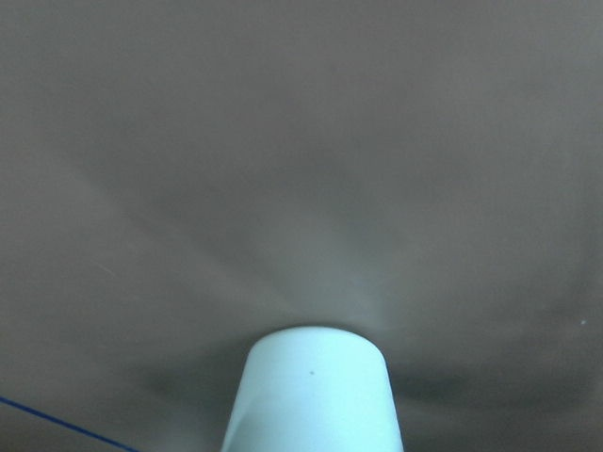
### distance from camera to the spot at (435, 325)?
165 millimeters

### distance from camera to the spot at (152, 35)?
85 millimeters

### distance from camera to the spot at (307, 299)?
157 millimeters

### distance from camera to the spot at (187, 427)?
286 millimeters

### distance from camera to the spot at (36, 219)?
130 millimeters

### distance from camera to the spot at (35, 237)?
137 millimeters

